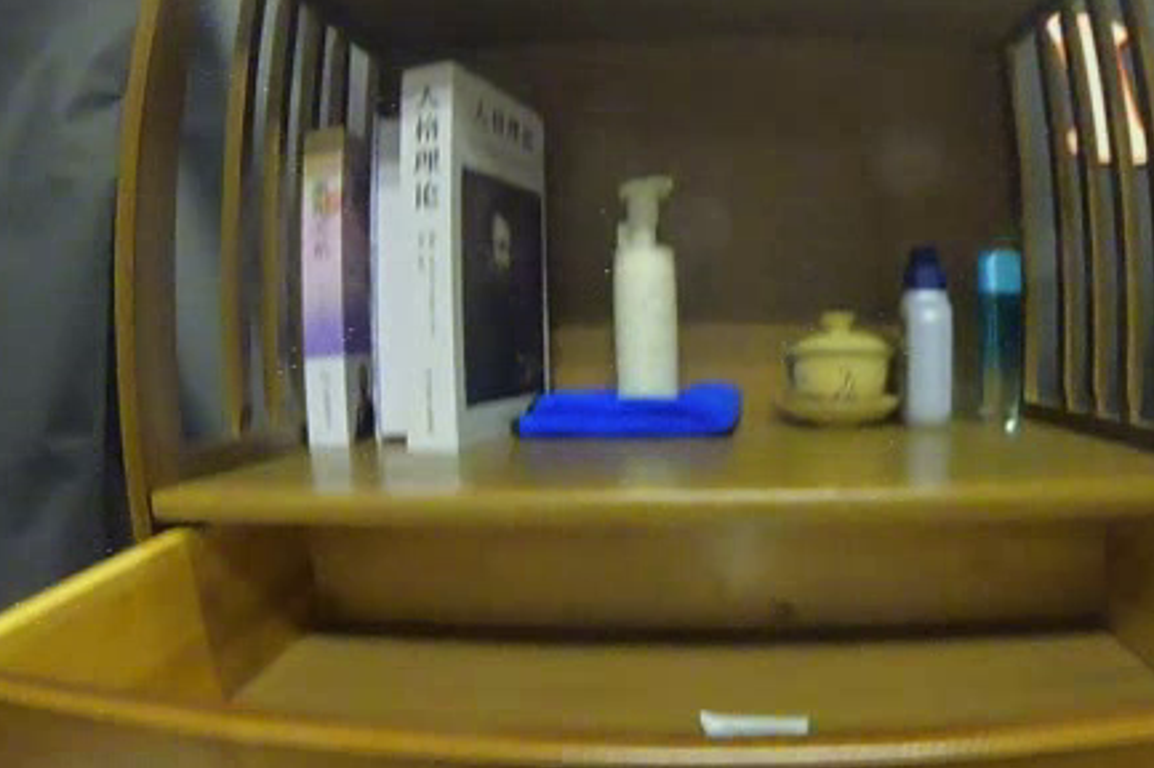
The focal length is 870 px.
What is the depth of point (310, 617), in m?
0.494
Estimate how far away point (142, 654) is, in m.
0.324
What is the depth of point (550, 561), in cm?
48.5
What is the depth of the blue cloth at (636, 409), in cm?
56.0
